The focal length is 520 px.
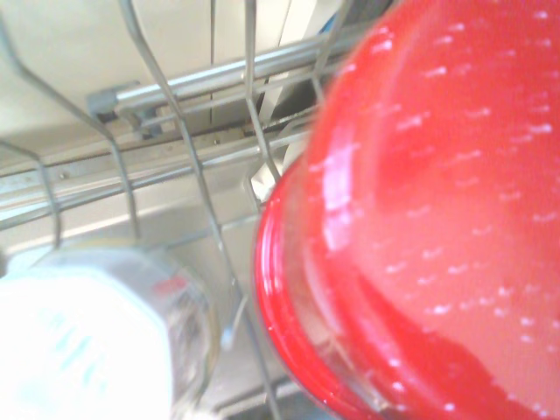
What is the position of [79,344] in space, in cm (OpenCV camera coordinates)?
(-5.3, 3.4, 13.6)

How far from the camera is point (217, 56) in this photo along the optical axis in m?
0.463

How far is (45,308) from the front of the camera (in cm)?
13.4

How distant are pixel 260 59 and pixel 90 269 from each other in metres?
0.120

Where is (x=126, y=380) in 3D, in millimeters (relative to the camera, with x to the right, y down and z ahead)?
(-42, 43, 137)

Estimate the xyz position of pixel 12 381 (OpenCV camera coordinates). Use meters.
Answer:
(-0.069, 0.042, 0.133)

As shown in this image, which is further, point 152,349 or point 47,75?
point 47,75

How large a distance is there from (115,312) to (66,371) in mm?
19

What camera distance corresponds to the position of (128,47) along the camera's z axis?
405 millimetres

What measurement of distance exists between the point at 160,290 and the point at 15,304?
4.3 cm

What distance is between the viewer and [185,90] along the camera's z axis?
21.5 centimetres

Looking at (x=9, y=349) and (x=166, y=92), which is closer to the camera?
(x=9, y=349)

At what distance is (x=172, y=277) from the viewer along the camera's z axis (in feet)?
0.619

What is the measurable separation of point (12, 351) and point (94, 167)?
1.431ft

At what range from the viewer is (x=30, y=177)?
52.3 cm

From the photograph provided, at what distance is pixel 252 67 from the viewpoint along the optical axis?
19.8 cm

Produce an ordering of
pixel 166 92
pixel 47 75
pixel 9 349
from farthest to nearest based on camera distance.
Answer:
pixel 47 75 > pixel 166 92 > pixel 9 349

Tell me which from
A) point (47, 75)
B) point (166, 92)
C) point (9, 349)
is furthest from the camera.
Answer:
point (47, 75)

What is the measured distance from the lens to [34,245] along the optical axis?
511 mm

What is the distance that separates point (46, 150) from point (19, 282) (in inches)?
18.40

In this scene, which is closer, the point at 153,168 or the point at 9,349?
the point at 9,349

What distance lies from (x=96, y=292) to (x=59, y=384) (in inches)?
0.98

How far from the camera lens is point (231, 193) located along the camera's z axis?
570 millimetres
